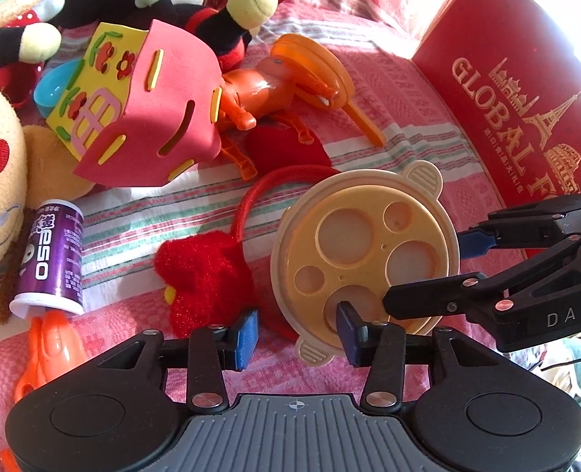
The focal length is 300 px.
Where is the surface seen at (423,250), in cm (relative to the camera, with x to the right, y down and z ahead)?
(7.0, 0.8, 14.4)

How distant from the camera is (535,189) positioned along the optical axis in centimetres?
27.3

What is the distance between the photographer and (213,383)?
6.6 centimetres

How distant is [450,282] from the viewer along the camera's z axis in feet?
0.402

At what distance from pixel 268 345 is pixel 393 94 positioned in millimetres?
333

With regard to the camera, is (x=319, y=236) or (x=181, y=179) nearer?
(x=319, y=236)

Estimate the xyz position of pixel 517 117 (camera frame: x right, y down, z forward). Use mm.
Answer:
(292, -156, 275)

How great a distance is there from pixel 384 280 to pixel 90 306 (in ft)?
0.559

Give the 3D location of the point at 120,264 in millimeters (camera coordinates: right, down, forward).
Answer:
(-107, 17, 164)

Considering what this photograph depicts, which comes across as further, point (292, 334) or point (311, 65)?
point (311, 65)

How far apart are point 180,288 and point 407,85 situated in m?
0.392

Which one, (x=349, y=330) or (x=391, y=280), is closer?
(x=349, y=330)

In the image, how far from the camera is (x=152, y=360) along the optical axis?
0.074m

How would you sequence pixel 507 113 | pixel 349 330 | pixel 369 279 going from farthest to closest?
pixel 507 113 > pixel 369 279 > pixel 349 330

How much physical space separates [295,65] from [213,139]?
10.8 cm

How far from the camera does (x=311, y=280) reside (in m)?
0.150

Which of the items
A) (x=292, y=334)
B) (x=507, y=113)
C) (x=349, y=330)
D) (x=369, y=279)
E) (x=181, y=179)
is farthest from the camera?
(x=507, y=113)

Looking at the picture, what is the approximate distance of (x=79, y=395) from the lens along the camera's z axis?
50 millimetres

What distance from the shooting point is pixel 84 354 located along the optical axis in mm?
129

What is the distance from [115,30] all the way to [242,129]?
105 millimetres

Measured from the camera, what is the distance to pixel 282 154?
0.694 feet

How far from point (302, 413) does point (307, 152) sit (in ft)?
0.631

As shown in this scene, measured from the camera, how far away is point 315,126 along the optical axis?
0.874ft
